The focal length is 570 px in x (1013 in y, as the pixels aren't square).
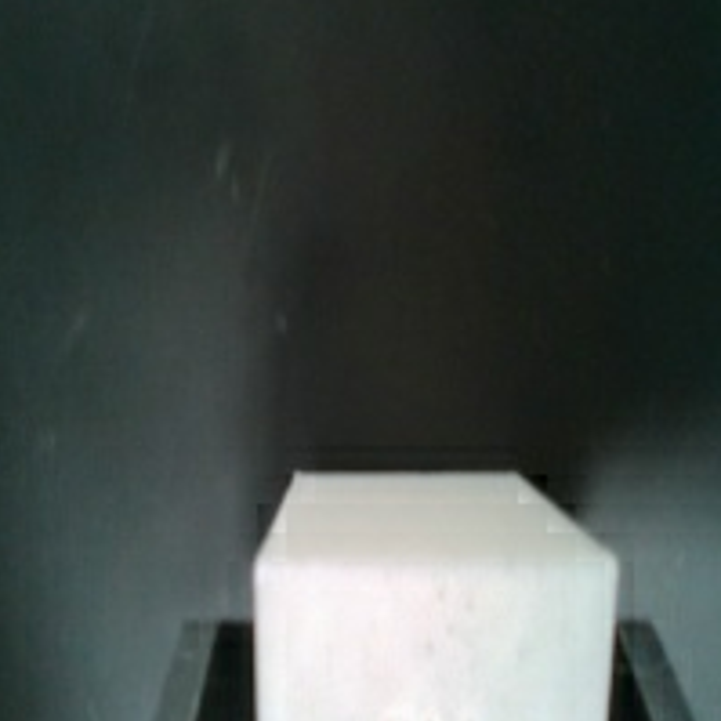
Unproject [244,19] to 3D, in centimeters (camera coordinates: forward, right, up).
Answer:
(8.1, -1.6, 2.7)

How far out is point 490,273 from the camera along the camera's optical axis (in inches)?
3.36

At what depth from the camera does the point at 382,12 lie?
0.080 m

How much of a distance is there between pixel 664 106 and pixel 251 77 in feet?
0.194

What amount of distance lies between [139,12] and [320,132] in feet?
0.088

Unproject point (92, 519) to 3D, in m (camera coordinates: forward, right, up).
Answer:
(0.094, -0.043, -0.014)

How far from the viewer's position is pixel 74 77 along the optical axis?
0.275 ft

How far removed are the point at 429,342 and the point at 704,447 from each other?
0.145 feet

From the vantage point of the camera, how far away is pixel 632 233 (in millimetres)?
84

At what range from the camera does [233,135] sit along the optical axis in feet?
0.275

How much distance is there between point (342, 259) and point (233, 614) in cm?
3.8

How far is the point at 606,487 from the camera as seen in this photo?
9.0 cm

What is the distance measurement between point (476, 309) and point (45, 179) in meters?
0.065

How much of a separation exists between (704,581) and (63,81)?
4.24 inches

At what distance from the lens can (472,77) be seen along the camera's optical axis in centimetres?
8.1

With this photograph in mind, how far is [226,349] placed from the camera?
0.292 feet

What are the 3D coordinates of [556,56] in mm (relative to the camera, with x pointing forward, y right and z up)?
(80, 28, 24)

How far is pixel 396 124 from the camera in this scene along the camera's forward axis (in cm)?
8.3
